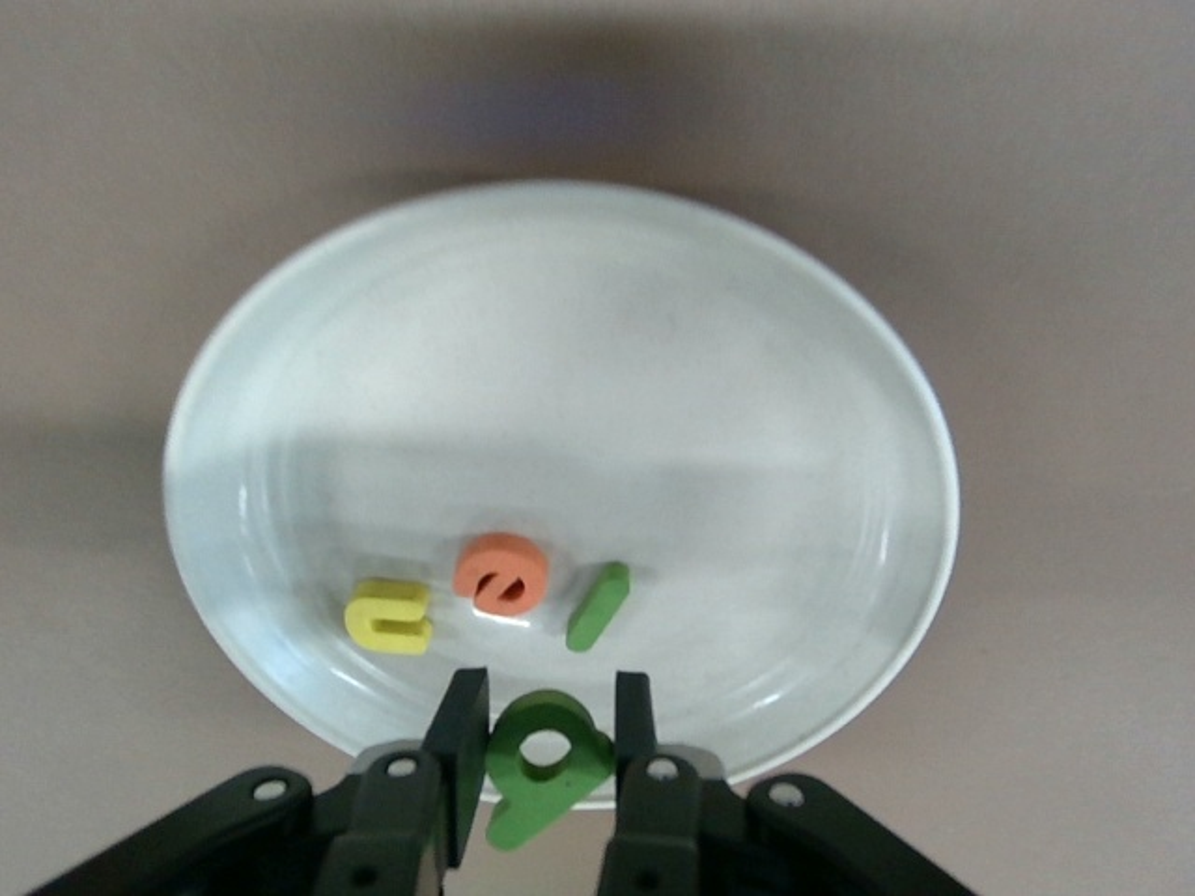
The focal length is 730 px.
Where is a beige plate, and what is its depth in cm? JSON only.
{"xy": [562, 336], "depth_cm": 17.6}
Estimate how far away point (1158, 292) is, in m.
0.171
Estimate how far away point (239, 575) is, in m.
0.199
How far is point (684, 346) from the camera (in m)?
0.176
